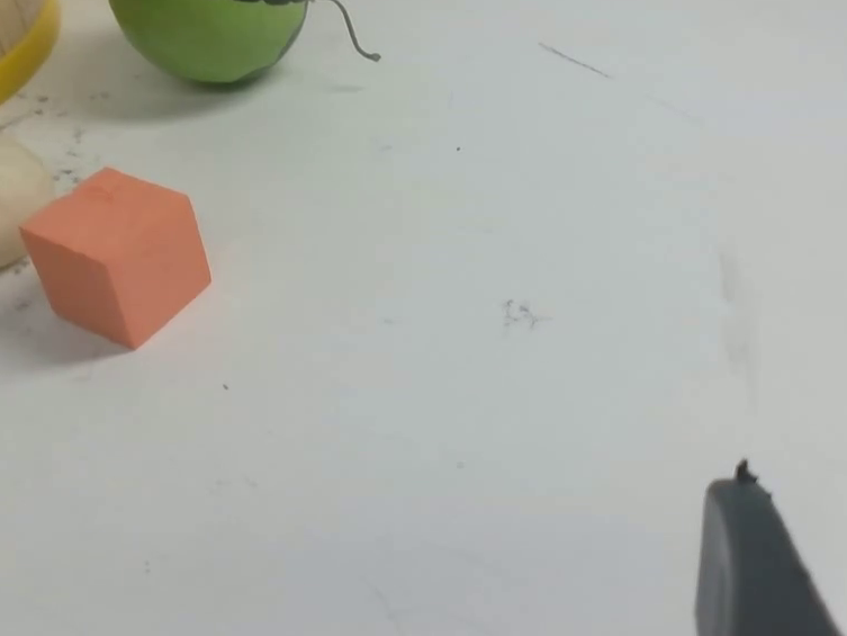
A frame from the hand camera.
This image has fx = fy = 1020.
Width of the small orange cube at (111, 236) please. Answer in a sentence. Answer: The small orange cube at (111, 236) is roughly 0.053 meters across.
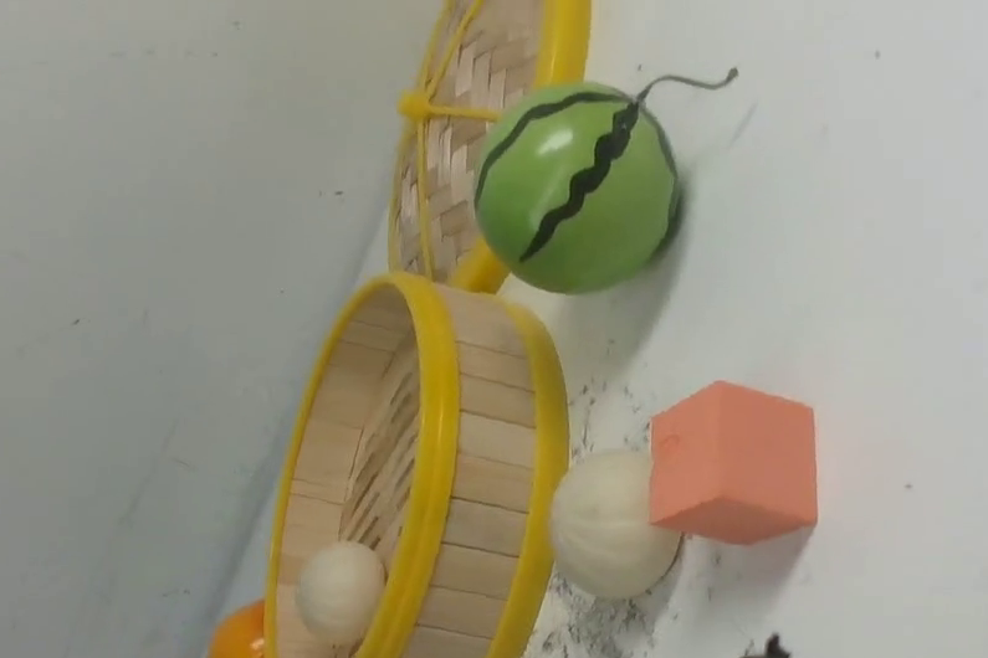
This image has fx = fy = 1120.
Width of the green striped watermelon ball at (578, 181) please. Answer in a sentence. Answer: The green striped watermelon ball at (578, 181) is roughly 0.073 meters across.
